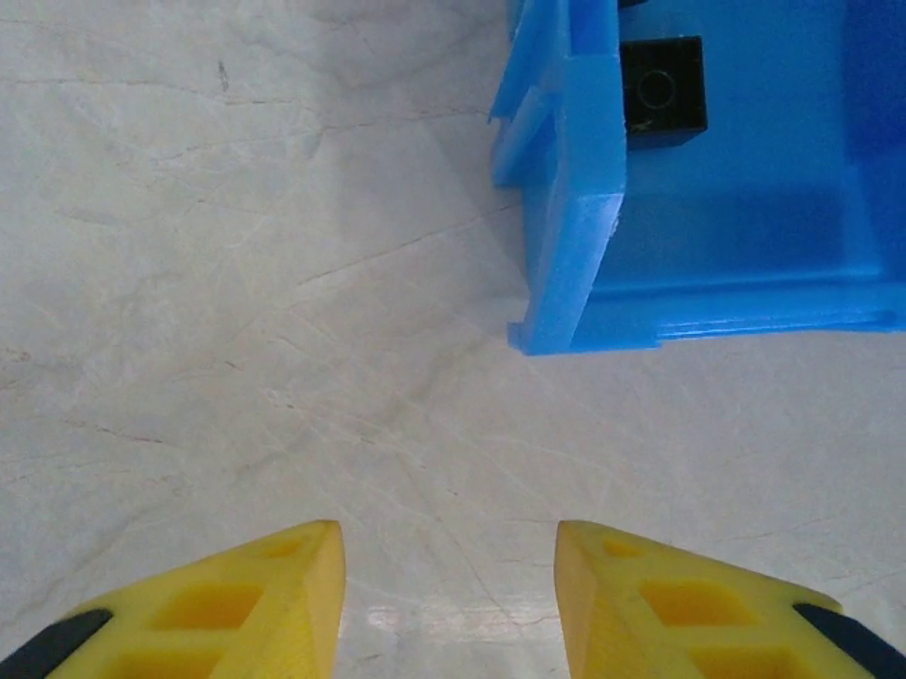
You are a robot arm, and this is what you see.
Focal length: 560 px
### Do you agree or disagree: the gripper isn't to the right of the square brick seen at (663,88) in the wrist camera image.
agree

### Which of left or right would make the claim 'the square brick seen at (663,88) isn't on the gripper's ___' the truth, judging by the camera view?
left

